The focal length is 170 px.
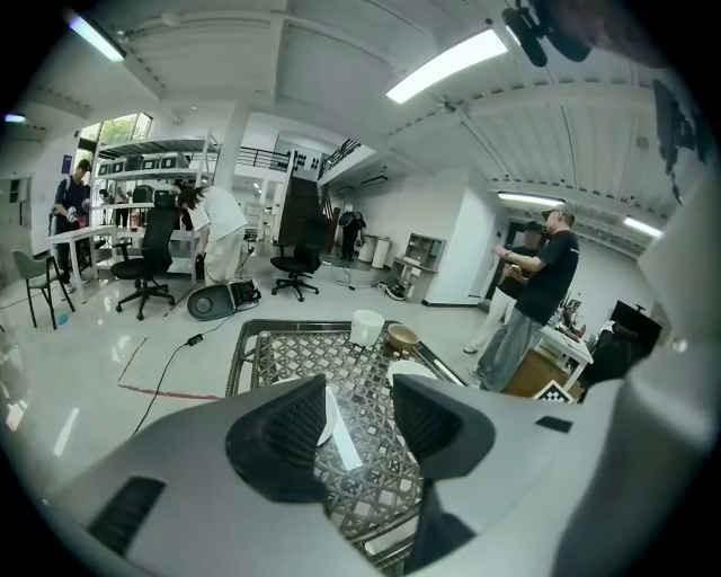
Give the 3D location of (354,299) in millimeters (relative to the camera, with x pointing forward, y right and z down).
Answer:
(2686, -65, 125)

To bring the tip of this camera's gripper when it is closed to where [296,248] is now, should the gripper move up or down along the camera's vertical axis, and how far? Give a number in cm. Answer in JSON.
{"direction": "up", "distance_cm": 65.7}

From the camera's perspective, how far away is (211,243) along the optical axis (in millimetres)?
1191

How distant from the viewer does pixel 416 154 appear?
2.64m

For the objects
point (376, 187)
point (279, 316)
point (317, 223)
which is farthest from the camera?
point (376, 187)

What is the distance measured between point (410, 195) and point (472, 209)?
1504 mm

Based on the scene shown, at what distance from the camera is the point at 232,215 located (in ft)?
4.03

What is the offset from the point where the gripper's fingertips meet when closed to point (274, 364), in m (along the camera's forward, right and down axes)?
(0.270, -0.217, 0.129)

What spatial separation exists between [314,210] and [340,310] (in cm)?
532.2

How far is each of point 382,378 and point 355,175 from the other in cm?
582.9

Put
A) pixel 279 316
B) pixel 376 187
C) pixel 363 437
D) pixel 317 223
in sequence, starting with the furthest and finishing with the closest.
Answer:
pixel 376 187, pixel 317 223, pixel 279 316, pixel 363 437

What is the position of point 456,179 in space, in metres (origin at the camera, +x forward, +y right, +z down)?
(2.596, 1.843, -2.095)

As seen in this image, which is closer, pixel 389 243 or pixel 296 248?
pixel 296 248

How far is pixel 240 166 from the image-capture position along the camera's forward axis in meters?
5.44

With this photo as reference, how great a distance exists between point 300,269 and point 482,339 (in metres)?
2.45

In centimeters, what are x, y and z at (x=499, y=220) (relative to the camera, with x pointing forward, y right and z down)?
(323.6, 340.1, -171.5)

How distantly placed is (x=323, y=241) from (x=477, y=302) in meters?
4.20

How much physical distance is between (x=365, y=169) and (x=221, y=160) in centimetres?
363.6

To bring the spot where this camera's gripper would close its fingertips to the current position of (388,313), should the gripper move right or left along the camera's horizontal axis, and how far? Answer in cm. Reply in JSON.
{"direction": "right", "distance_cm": 43.0}

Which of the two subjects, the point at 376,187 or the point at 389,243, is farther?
the point at 376,187

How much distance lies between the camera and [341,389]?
1.226 ft

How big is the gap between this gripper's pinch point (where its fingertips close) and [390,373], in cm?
37.5

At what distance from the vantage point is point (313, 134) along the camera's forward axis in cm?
584.3

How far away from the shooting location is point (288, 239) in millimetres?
4474

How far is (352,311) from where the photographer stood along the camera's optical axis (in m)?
2.25

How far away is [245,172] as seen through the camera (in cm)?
565.8

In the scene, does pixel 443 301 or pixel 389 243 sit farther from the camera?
pixel 389 243
